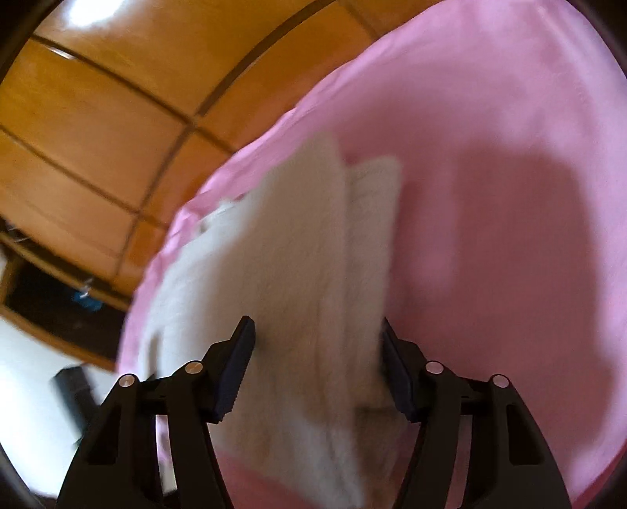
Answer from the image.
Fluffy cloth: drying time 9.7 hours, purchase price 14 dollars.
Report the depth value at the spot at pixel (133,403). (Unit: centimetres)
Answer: About 5.4 cm.
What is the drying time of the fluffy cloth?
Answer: 9.7 hours
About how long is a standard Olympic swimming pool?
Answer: A standard Olympic swimming pool is 50 metres long.
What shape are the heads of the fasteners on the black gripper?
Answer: The heads of the fasteners are round.
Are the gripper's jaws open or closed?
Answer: The gripper's jaws are open.
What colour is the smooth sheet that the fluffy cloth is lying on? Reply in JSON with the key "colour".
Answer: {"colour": "pink"}
